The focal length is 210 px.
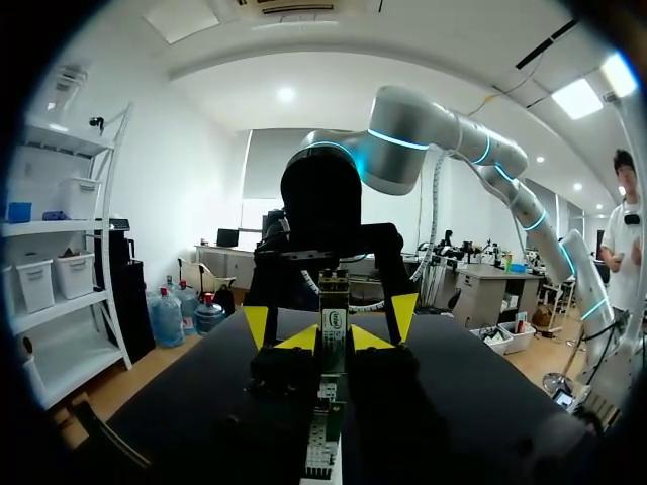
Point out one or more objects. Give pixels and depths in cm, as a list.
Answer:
- module [333, 325]: 10.2 cm

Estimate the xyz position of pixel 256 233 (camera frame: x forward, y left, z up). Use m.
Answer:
(2.983, 1.136, 0.193)

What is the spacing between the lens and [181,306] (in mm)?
1403

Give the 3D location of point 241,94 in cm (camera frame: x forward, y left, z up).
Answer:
(182.5, 107.3, 177.3)

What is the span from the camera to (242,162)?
2926 millimetres

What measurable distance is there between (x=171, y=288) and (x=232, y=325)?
161.9 centimetres

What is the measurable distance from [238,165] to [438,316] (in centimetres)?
332.5

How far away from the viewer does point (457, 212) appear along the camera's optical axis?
2.804 m

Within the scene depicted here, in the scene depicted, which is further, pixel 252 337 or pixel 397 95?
pixel 252 337

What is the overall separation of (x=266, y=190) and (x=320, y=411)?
316.5 cm

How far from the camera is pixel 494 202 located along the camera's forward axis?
8.791 ft

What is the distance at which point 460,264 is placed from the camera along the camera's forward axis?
1881 millimetres

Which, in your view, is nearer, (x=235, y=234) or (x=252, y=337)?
(x=252, y=337)

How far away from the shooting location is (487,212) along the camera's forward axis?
2764mm

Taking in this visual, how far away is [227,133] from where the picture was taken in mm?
2682

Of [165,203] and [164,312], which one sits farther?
[165,203]

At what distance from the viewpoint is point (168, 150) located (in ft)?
5.115

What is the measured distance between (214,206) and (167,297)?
5.752 ft
